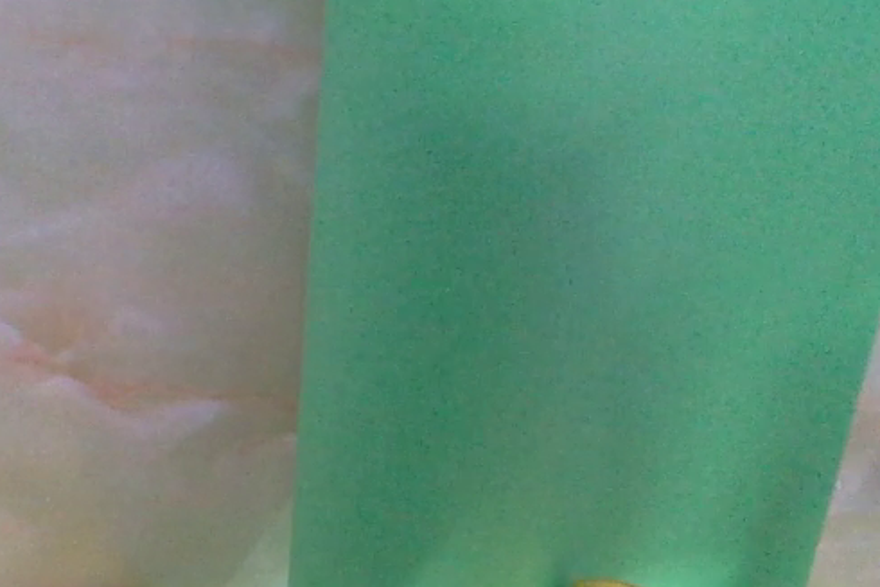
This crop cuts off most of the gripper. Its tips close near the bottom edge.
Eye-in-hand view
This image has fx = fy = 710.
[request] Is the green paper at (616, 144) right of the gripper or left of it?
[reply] right
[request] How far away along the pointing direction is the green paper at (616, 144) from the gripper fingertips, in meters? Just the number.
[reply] 0.018
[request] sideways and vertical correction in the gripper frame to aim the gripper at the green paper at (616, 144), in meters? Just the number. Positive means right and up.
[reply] 0.032, 0.053
